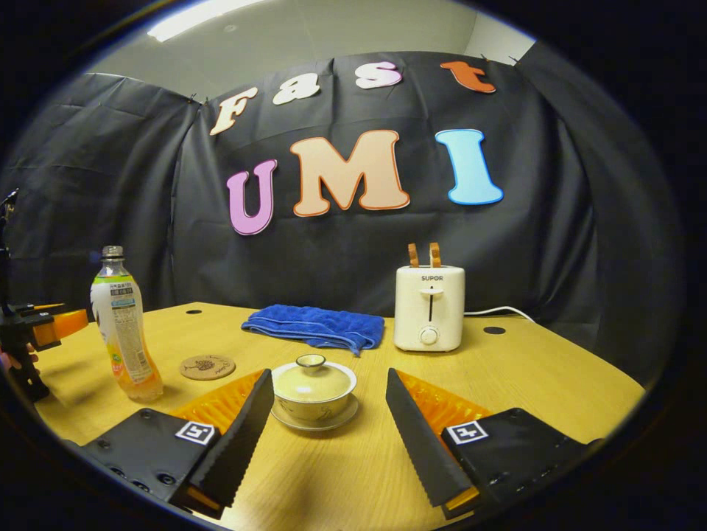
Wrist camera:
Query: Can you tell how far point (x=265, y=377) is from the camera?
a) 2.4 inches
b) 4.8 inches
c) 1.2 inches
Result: b)
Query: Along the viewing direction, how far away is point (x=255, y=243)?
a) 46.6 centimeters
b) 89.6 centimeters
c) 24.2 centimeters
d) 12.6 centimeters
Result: b)
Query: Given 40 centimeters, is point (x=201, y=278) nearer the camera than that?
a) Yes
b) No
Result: b)
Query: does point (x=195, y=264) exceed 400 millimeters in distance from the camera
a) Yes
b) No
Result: a)
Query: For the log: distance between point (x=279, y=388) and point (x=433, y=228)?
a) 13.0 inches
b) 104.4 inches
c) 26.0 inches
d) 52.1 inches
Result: c)
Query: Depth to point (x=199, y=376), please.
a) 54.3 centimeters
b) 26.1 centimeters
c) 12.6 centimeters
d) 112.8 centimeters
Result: b)
